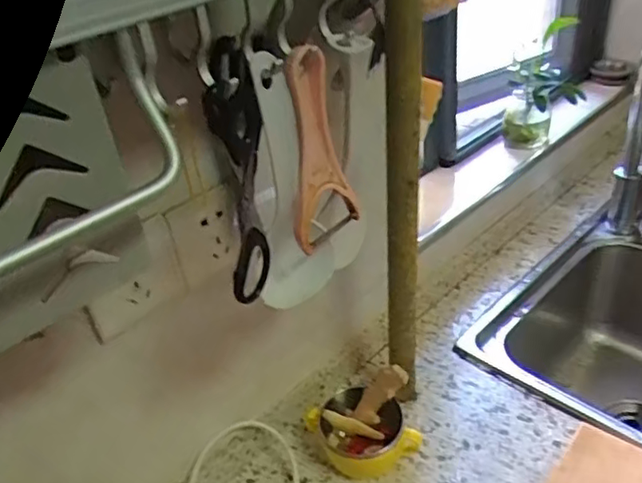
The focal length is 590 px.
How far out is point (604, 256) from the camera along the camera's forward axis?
3.188 feet

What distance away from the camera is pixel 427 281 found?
851mm

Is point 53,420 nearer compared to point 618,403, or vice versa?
point 53,420

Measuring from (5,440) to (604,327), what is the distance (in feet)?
3.022

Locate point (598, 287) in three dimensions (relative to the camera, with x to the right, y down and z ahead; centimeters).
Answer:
(47.0, 7.8, 100.3)

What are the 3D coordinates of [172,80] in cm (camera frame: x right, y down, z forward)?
(-11.2, -12.2, 44.8)

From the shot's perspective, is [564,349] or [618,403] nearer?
[618,403]

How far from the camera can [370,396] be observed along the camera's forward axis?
663 mm

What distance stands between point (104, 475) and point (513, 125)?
819 millimetres

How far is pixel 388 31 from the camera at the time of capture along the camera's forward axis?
0.510m

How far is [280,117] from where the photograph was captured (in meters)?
0.389

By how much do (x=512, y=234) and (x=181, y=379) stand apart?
0.616m

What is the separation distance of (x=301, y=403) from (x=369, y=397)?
9.9cm

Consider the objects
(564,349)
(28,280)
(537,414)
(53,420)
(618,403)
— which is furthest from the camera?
(564,349)

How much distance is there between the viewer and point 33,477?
1.669 feet

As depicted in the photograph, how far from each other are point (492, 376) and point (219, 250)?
40.3 cm

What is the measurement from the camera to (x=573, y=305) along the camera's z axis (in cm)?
103.6

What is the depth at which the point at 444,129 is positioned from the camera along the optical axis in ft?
3.080

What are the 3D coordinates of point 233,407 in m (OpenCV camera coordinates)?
(-0.097, 0.184, 0.657)

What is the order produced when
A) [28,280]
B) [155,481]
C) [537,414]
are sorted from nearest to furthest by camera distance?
[28,280] < [155,481] < [537,414]

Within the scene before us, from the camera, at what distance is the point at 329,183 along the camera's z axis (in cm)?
43.7

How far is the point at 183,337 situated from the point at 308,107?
0.280 meters

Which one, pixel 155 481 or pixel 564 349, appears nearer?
pixel 155 481
